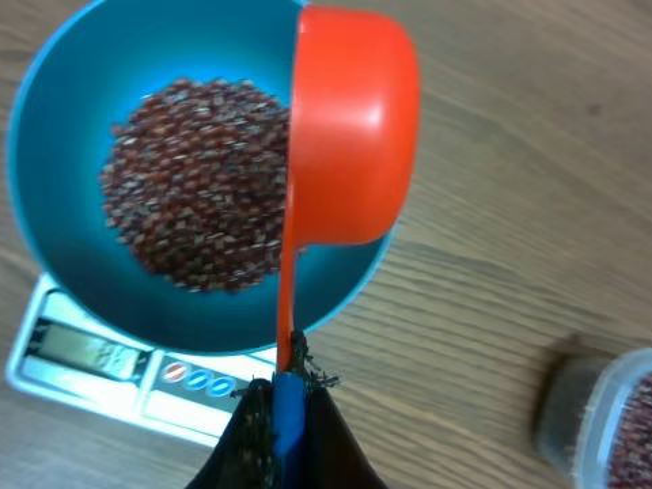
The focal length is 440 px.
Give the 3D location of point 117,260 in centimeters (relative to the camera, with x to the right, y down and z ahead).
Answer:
(-10.6, 0.8, 21.7)

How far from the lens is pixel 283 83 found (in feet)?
0.783

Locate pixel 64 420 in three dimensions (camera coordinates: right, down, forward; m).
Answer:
(-0.159, 0.107, 0.257)

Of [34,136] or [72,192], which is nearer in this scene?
[34,136]

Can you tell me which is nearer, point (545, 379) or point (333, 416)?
point (333, 416)

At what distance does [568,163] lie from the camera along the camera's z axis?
354mm

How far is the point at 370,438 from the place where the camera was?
1.001 feet

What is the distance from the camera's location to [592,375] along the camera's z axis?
0.998 feet

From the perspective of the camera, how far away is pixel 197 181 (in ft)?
0.774

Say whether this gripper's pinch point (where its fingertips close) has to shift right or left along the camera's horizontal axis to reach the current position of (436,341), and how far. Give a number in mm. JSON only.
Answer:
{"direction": "right", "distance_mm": 85}

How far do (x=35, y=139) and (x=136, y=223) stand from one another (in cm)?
6.5

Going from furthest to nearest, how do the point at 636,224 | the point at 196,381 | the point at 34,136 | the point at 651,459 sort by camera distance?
the point at 636,224 > the point at 651,459 > the point at 196,381 > the point at 34,136

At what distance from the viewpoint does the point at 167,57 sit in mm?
220

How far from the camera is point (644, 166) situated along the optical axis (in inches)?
14.66

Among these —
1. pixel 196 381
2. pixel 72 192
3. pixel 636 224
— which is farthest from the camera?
pixel 636 224

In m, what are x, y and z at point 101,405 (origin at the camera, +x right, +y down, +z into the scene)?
(-0.132, 0.094, 0.249)

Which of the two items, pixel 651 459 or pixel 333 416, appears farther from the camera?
pixel 651 459

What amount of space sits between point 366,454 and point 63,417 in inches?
7.73

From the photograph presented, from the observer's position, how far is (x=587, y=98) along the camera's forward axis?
14.21 inches

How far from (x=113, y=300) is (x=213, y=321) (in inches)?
1.88

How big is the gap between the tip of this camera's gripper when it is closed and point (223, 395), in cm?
18.7

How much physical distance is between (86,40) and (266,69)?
0.089 meters

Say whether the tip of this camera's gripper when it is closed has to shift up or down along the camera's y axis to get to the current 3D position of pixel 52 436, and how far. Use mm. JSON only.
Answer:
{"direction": "down", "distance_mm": 82}

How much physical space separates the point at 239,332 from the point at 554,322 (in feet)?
0.846

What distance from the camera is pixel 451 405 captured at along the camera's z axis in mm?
322

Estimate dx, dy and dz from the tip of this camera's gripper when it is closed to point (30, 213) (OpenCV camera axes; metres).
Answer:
(-0.113, -0.047, 0.075)

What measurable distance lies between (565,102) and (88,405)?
15.75 inches
